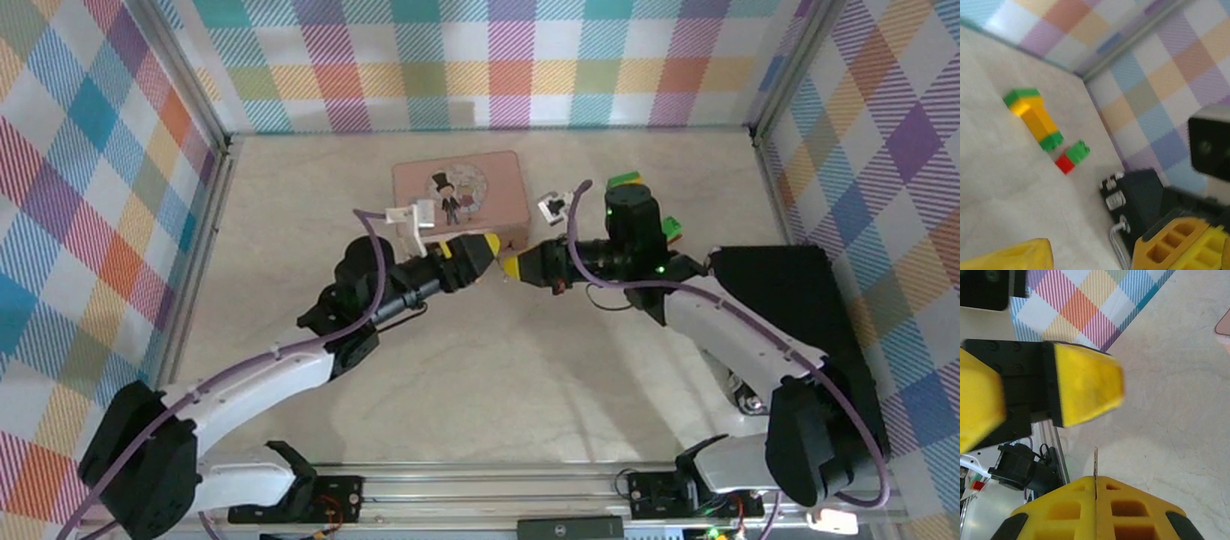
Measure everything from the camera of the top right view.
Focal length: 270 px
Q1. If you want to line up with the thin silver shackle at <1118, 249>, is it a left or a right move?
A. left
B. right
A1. A

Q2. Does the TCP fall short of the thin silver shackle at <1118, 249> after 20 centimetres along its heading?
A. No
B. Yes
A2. B

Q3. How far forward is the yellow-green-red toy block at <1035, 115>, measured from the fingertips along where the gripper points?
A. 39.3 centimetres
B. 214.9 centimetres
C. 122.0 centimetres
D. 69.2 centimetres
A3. A

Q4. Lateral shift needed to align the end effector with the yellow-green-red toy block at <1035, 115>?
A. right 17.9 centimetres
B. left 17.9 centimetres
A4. B

